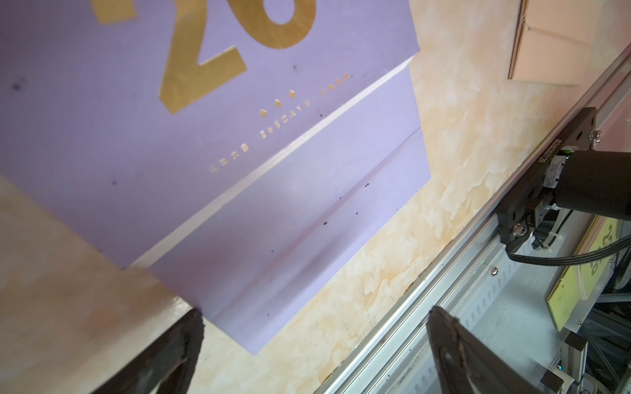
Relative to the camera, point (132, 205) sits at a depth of 69 millimetres.
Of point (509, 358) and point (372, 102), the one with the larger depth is point (509, 358).
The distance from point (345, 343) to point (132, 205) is 166 millimetres.
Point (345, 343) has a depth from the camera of 169 millimetres.
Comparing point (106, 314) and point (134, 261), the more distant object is point (106, 314).
